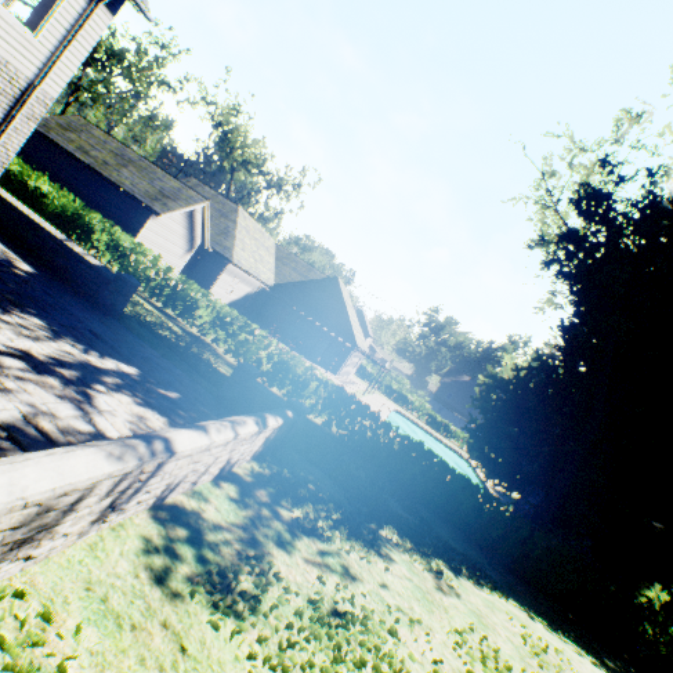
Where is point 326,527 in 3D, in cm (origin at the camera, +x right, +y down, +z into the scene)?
(-15, 310, 737)

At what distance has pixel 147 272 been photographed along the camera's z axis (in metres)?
21.0

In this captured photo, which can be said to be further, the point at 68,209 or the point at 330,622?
the point at 68,209

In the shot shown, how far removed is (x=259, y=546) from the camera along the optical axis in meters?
5.66

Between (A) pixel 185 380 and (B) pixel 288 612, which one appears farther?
(A) pixel 185 380

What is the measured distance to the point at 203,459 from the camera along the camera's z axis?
5.58 meters

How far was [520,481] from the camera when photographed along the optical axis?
2204cm

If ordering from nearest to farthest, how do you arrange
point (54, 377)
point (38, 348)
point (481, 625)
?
1. point (54, 377)
2. point (38, 348)
3. point (481, 625)

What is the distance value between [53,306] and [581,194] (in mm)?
21565

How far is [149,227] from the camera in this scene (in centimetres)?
2446

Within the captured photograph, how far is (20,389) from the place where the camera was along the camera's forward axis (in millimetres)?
5420

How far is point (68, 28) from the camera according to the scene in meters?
10.7

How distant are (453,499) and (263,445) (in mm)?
12138

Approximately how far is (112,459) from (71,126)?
31.2 metres

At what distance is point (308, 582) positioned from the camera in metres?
5.68

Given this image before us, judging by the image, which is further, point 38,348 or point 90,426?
point 38,348

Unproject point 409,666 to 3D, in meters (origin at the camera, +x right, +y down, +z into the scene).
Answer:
(0.86, 3.82, 5.28)

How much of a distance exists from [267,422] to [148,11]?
11839mm

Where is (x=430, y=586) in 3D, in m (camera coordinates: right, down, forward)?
(1.67, 4.41, 7.98)

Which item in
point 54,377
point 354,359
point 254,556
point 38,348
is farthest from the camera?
point 354,359

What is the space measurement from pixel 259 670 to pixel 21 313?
21.7 ft

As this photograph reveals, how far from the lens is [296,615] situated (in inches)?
192

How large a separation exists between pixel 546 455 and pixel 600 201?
11.5 m
